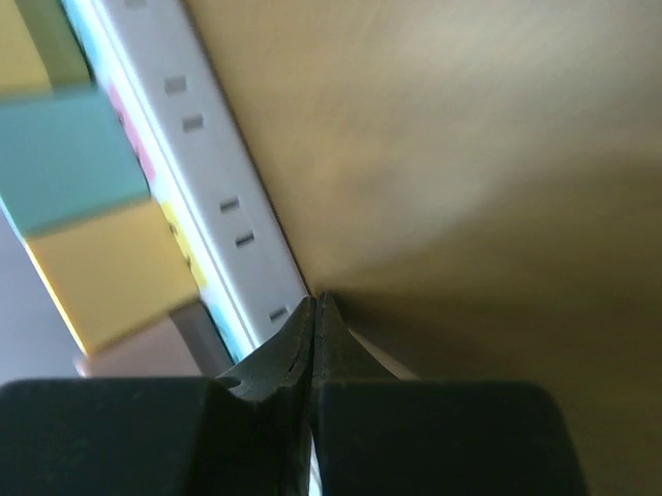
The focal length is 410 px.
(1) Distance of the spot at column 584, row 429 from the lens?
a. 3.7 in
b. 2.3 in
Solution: a.
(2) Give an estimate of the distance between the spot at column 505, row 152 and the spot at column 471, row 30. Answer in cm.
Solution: 2.4 cm
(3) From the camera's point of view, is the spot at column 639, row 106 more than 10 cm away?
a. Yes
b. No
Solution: b.
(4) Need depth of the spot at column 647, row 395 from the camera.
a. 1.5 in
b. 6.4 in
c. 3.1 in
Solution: c.
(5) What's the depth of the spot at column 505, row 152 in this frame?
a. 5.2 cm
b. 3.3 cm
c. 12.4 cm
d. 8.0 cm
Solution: d.
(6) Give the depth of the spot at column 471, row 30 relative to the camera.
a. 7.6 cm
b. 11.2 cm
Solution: a.
